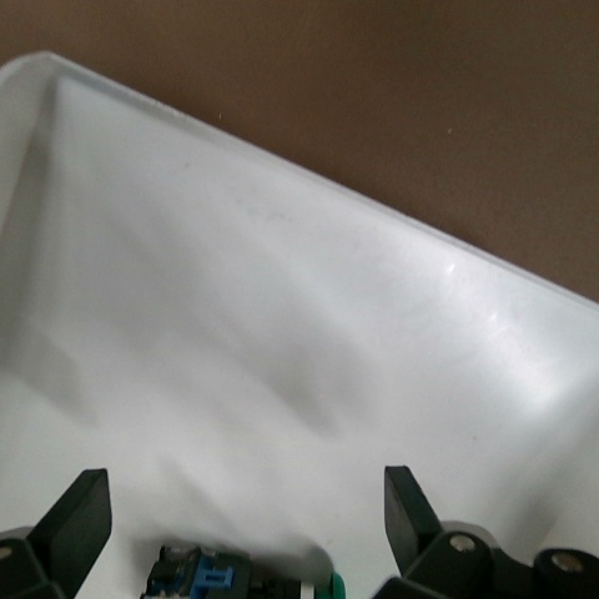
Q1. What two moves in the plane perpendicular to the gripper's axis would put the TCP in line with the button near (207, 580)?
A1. You'd move 1.7 cm left and 5.1 cm down.

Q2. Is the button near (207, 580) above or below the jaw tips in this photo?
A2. In the photo, the button near (207, 580) is below the jaw tips.

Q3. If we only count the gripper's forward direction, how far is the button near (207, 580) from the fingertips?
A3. About 1.7 cm.

